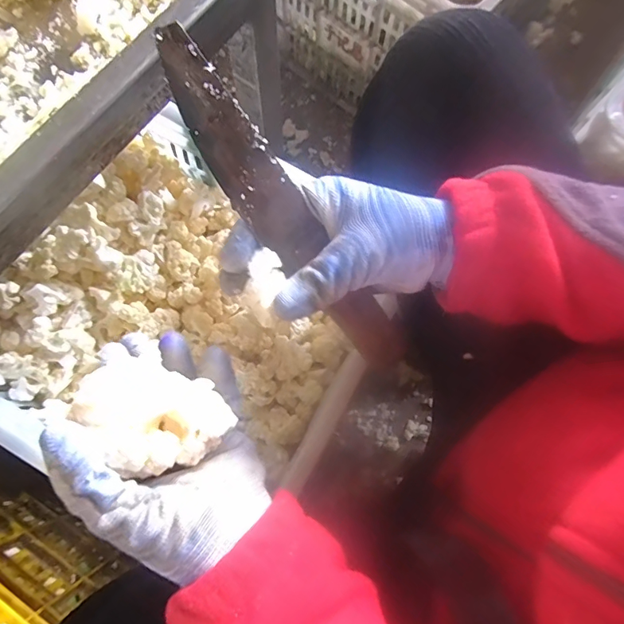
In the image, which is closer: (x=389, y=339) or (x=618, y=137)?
(x=389, y=339)

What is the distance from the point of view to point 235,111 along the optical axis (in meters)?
0.228

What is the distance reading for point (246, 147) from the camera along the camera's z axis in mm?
235

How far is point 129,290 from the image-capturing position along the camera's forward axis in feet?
1.593

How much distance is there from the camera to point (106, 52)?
33.5cm

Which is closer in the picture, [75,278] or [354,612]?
[354,612]

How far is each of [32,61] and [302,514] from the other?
371mm

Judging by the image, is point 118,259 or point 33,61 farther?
point 118,259

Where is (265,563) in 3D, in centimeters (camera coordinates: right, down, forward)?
(-2.2, 12.1, 21.6)

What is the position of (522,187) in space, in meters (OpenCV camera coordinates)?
(0.116, -0.069, 0.247)

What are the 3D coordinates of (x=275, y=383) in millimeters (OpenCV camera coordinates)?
(-42, 82, 516)

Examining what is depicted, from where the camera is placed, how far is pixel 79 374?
491 millimetres

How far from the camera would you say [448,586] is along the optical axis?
261 millimetres

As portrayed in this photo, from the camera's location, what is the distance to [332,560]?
0.237 meters

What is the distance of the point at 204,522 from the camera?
0.711 ft

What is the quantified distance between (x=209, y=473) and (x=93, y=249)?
32.3cm

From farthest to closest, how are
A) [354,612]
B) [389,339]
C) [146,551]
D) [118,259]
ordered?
[118,259]
[389,339]
[354,612]
[146,551]

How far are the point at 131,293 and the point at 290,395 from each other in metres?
0.210

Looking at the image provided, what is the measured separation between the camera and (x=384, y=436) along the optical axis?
651 millimetres

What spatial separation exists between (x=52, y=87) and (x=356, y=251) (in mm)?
265

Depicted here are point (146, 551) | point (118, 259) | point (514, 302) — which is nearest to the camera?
point (146, 551)

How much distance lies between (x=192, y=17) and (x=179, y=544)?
308mm

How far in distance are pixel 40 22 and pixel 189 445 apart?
346 mm
